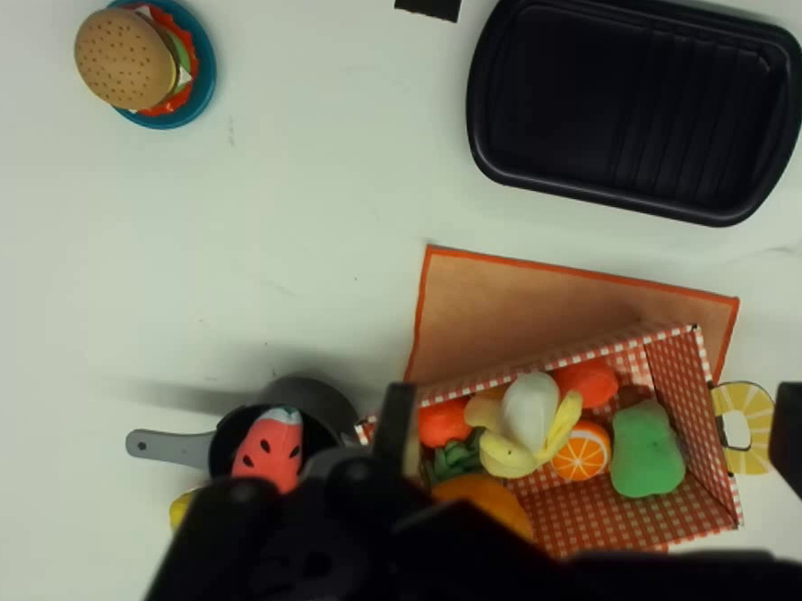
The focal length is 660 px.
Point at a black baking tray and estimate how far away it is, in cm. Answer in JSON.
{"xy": [633, 110], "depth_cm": 52.4}
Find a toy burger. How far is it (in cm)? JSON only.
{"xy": [143, 52], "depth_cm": 46.4}
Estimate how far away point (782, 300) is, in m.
0.58
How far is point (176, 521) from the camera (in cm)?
58.5
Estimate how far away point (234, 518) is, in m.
0.10
